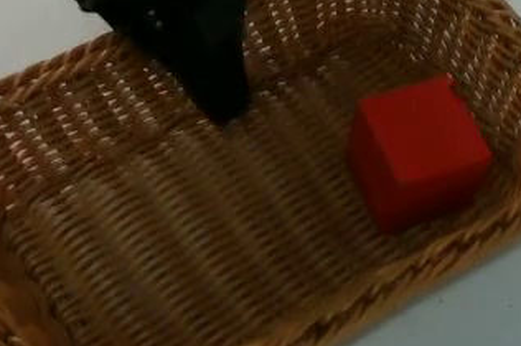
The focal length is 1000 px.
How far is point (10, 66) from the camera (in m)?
0.546
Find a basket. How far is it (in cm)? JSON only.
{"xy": [145, 261], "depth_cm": 48.6}
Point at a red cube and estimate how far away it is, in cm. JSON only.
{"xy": [419, 157], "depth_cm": 45.8}
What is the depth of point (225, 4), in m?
0.432
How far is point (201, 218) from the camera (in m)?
0.499
